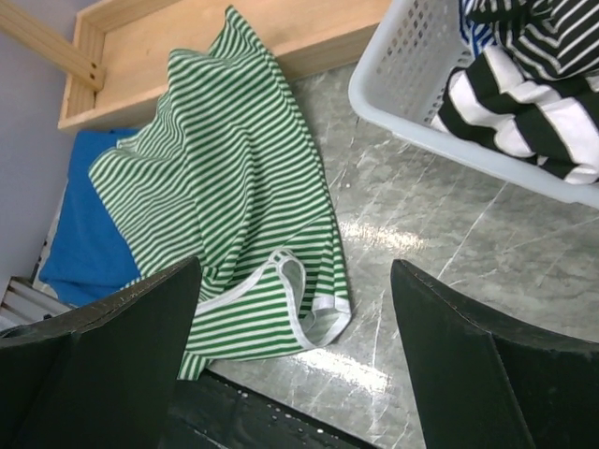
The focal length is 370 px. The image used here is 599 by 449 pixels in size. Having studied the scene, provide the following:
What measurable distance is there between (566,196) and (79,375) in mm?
288

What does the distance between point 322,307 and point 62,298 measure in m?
0.42

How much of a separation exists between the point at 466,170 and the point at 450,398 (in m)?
0.34

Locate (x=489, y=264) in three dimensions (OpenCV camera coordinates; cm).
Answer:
(17.6, 4.0, 35.2)

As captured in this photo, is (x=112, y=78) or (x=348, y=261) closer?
(x=348, y=261)

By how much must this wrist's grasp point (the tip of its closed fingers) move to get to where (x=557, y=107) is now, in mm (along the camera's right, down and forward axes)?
(178, -98, 101)

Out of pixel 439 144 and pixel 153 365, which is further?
pixel 439 144

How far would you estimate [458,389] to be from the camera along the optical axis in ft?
0.27

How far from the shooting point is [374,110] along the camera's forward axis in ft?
1.05

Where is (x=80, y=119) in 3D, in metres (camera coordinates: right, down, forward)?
(-0.363, -0.166, 0.583)

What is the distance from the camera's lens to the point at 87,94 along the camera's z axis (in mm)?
644

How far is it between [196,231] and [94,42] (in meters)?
0.47

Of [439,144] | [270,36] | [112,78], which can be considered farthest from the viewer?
[112,78]

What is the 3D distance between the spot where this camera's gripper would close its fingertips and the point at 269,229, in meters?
0.29

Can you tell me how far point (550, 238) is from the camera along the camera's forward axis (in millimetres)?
337

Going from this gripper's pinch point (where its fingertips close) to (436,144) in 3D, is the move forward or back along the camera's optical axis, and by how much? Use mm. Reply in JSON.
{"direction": "forward", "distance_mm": 144}

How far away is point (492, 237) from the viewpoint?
0.36 m

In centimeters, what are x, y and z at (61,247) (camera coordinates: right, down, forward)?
(-38.2, 3.9, 56.7)

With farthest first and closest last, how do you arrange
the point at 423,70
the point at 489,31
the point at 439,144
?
the point at 423,70 → the point at 489,31 → the point at 439,144

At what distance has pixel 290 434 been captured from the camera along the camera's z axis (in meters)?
0.39

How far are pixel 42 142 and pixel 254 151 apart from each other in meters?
0.43

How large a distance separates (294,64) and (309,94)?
42mm

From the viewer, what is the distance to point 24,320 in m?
0.60

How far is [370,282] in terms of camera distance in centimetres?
39.4

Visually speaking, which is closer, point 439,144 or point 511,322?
point 511,322

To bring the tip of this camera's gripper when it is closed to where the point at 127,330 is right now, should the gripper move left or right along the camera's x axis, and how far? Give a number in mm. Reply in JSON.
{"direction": "left", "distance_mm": 39}

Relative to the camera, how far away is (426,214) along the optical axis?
0.39m
